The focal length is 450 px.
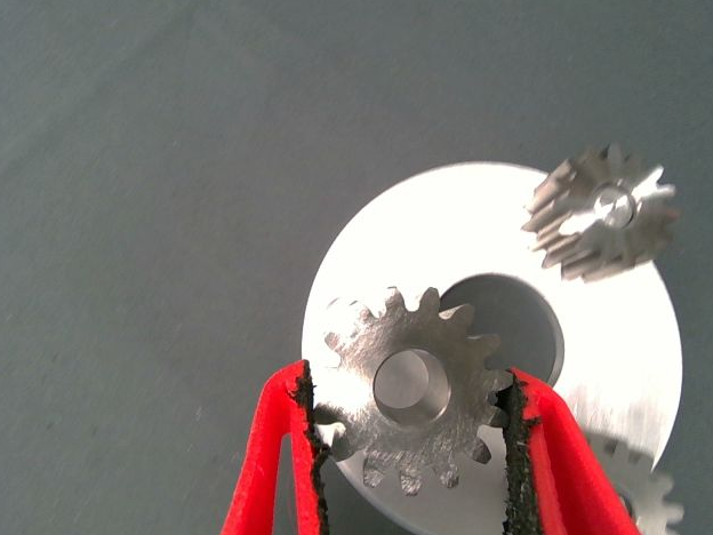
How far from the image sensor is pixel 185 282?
16.4 centimetres

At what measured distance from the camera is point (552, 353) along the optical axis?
6.34 inches

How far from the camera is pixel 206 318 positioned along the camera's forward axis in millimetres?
162

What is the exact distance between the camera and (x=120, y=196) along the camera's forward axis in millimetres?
170

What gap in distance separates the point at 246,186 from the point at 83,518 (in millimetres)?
128

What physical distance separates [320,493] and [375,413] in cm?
1.9

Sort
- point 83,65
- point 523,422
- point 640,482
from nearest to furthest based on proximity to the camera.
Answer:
1. point 523,422
2. point 640,482
3. point 83,65

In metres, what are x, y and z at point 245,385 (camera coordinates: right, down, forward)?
(-0.039, 0.042, 0.157)

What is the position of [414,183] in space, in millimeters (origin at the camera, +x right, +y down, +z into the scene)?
(22, -31, 167)

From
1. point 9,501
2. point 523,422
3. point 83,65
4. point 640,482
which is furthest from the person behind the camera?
point 83,65

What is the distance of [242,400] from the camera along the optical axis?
0.513 ft

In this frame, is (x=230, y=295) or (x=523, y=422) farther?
(x=230, y=295)

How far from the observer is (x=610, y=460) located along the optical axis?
125mm

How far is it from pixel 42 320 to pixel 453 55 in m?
0.191

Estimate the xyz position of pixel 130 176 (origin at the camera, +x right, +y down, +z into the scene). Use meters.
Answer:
(-0.087, -0.035, 0.172)

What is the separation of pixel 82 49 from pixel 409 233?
15.3 cm

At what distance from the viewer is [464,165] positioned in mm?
169

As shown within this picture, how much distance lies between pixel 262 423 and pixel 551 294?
12.2 centimetres

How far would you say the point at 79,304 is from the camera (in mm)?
161

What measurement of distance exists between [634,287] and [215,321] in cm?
15.4

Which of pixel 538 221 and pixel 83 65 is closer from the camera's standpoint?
pixel 538 221

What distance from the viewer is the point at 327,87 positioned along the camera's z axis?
0.182m
